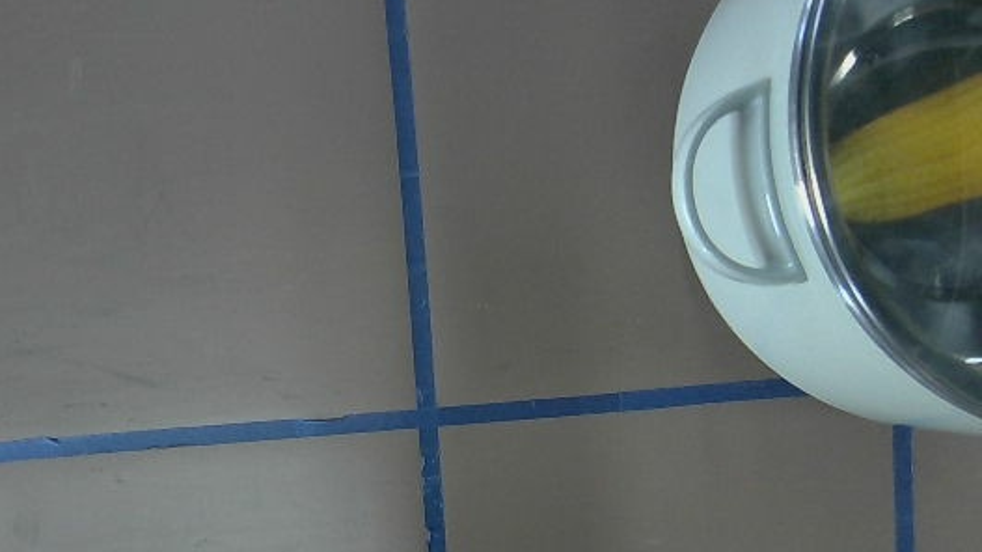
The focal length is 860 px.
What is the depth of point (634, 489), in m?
0.437
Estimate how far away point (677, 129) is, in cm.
38.3
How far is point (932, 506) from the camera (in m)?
0.438
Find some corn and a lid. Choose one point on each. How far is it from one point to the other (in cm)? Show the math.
Corn: at (913, 163), depth ≈ 34.1 cm
Lid: at (876, 159), depth ≈ 34.4 cm
Offset in the image plane ≈ 1.3 cm
Depth offset = 34.4 - 34.1 = 0.3 cm
Distance = √(offset in the image plane² + depth offset²) = √(1.3² + 0.3²) = 1.3 cm
